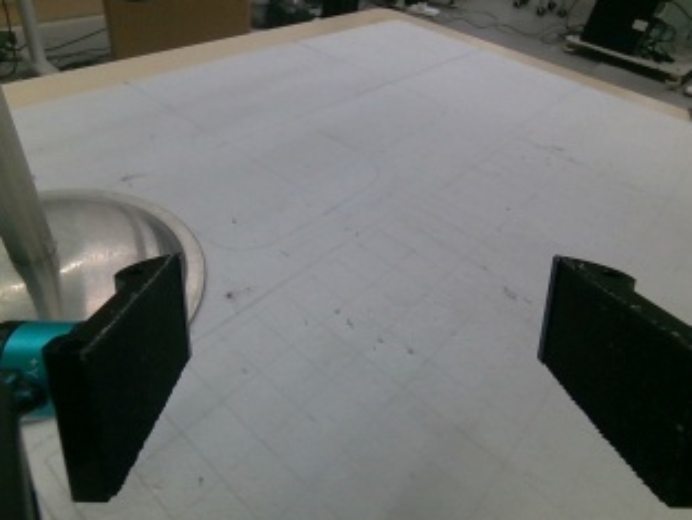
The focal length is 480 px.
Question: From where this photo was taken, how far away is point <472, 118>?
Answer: Close to 16.9 inches.

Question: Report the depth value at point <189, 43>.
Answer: Roughly 66.4 inches from the viewpoint.

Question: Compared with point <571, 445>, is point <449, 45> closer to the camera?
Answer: Nope

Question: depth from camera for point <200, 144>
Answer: The depth is 13.0 inches.

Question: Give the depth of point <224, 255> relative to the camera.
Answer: Around 9.9 inches.

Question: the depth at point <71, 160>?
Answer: It's 11.7 inches away.

